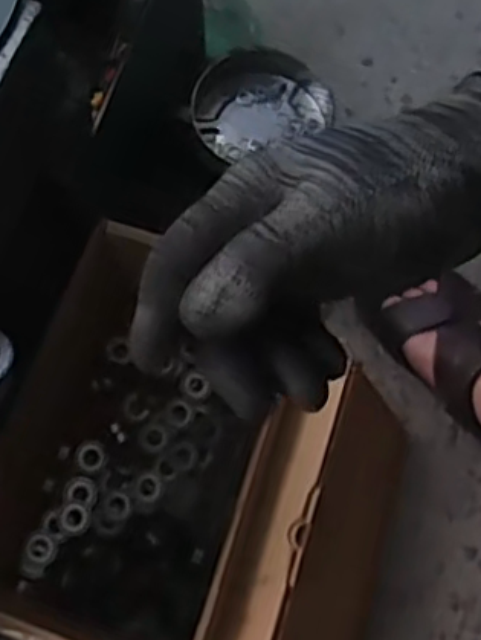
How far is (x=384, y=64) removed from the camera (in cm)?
101.9

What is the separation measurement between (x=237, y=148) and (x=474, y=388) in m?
0.310

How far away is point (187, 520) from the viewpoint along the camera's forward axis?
83.1cm

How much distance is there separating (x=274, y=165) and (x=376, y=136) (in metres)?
0.038

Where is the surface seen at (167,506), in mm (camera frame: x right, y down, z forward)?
(-68, 167, 831)

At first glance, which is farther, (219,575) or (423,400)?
(423,400)

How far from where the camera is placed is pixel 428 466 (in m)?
0.870

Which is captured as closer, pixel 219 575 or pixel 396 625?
pixel 219 575

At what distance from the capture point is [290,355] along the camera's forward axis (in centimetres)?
34.1

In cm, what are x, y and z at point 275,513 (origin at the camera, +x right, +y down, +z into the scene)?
(2.6, 14.1, 67.5)

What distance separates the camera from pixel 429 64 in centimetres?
102.1

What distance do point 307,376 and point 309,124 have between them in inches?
19.65

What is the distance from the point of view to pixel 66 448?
0.828 m

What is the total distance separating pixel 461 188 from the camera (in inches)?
11.58

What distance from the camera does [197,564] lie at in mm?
788

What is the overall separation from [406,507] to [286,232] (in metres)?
0.624

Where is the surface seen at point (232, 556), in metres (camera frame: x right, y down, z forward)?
(-0.006, 0.169, 0.666)

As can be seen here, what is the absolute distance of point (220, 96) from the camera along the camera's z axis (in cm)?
79.6

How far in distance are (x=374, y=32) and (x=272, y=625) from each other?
71.0 cm

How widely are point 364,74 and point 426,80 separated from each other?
0.076 m
